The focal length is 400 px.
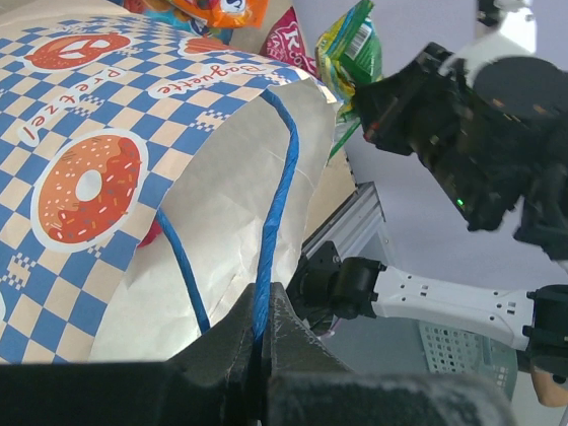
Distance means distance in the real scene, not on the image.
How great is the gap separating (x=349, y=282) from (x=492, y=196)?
315 mm

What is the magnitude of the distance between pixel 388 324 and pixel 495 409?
35.84 inches

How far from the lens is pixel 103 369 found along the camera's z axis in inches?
1.29

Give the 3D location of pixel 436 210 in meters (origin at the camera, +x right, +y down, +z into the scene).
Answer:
(0.312, -0.005, 0.802)

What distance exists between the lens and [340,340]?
2.463 ft

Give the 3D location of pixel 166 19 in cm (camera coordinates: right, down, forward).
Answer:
(-13.5, -22.2, 45.8)

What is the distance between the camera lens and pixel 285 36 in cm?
56.3

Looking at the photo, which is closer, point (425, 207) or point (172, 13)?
point (172, 13)

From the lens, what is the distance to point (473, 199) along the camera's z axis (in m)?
0.298

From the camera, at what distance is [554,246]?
283 millimetres

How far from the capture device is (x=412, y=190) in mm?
809

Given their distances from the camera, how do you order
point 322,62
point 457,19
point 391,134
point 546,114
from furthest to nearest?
point 457,19 > point 322,62 > point 391,134 > point 546,114

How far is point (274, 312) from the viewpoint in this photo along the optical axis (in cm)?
10.8

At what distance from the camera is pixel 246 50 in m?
0.614

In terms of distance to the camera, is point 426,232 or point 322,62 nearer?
point 322,62

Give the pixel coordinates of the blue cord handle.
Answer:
(275, 208)

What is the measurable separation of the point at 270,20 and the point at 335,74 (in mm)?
292

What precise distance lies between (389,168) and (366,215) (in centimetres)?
10.7
